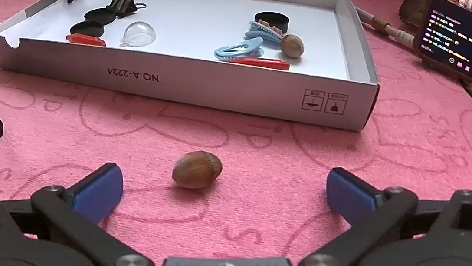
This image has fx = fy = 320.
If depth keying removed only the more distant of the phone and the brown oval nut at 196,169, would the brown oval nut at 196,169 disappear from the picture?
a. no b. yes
a.
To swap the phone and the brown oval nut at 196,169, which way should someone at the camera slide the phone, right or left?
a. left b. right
a.
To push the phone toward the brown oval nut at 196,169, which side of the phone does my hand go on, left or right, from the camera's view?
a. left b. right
b.
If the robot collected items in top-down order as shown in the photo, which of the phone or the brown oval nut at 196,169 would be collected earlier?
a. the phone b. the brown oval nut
a.
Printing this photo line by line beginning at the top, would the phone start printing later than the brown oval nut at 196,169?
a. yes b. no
b.
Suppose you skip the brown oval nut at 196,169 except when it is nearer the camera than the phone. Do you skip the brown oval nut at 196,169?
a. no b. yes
a.
